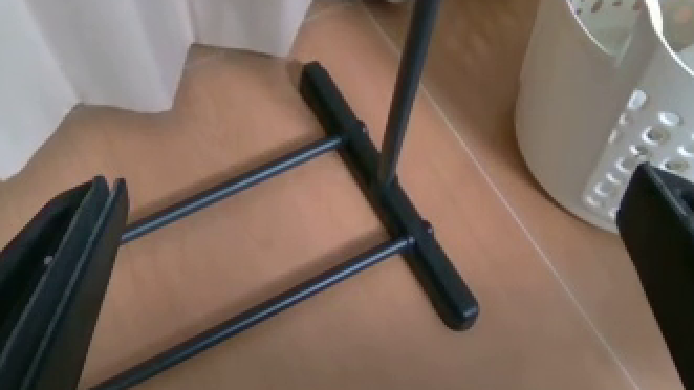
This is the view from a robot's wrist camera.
The point at (428, 340) appears at a camera distance of 0.806 m.
For the point at (460, 294) versus the point at (386, 76), closer to the camera is the point at (460, 294).
Looking through the camera, the point at (217, 110) is about 0.945 m away.
Between the point at (55, 72) and the point at (361, 114), the one closer to the camera is the point at (55, 72).
The depth at the point at (497, 97) is 0.982 m.
The actual distance between the point at (428, 340) and the point at (361, 114) is close to 0.327 m.
